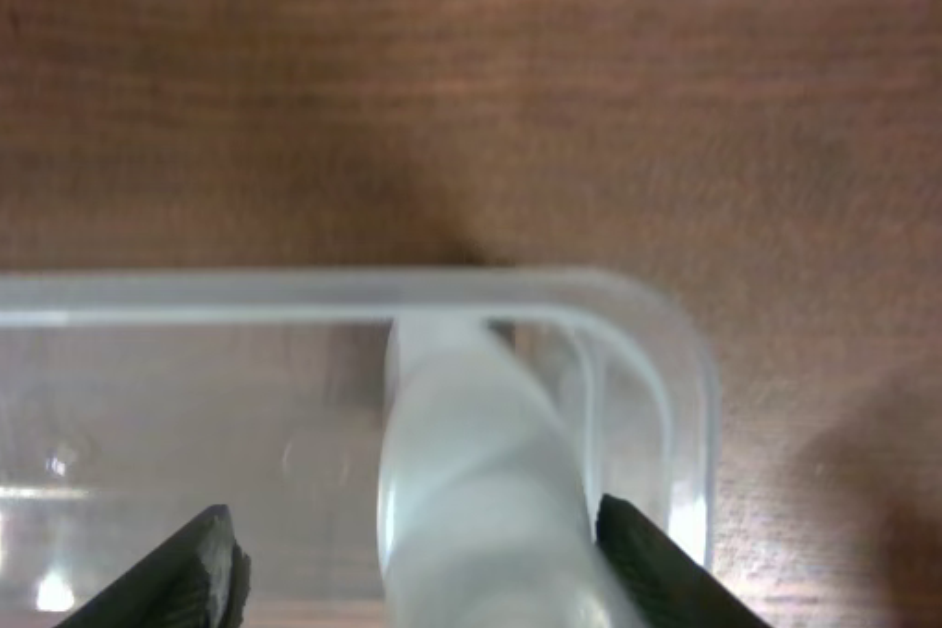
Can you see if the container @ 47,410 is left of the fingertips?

Yes.

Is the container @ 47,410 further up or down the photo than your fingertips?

In the photo, the container @ 47,410 appears further up.

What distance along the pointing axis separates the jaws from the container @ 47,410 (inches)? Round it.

4 inches along the approach axis.

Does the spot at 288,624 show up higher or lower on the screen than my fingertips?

In the shot, the spot at 288,624 appears lower than the fingertips.

